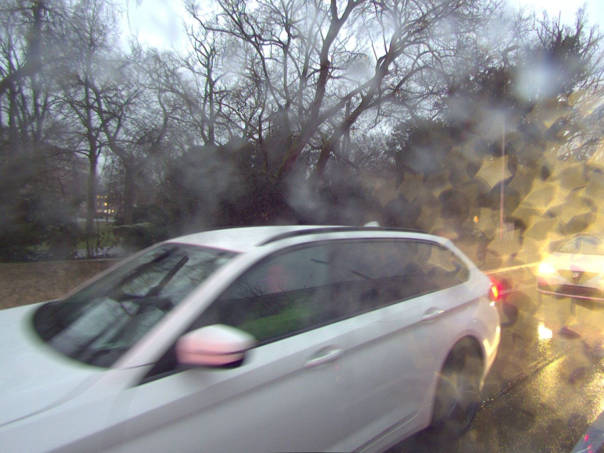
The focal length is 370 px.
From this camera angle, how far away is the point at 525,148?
18.3 m

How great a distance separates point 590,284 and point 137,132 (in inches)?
771

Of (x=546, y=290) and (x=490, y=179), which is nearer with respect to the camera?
(x=546, y=290)

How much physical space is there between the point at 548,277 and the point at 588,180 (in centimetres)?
3025

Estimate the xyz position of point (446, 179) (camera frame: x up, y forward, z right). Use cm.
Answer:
(179, 1445, 567)

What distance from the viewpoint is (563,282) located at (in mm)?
7111

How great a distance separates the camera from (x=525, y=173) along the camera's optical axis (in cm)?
1817

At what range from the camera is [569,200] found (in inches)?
962

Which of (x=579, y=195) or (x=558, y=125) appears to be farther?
(x=579, y=195)

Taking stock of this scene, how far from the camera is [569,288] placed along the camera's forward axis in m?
7.11

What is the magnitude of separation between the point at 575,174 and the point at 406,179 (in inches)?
700

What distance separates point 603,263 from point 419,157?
8.31 metres

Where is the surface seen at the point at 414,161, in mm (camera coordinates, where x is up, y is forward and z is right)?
(2640, 15434, 4704)

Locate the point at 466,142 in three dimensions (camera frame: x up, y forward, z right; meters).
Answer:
(3.23, 14.63, 6.54)

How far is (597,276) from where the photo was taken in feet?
22.3

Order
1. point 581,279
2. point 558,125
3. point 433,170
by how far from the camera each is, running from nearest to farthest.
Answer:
point 581,279 < point 433,170 < point 558,125

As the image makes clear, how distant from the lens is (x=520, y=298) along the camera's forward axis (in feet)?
60.6

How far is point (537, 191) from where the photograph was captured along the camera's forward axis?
17.9 m

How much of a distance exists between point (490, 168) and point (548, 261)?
1424cm

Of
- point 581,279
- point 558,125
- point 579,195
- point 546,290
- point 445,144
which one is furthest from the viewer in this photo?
point 579,195

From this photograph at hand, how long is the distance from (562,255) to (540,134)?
12946mm

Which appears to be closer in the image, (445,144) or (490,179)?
(445,144)

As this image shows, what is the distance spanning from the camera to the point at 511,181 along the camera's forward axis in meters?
18.5
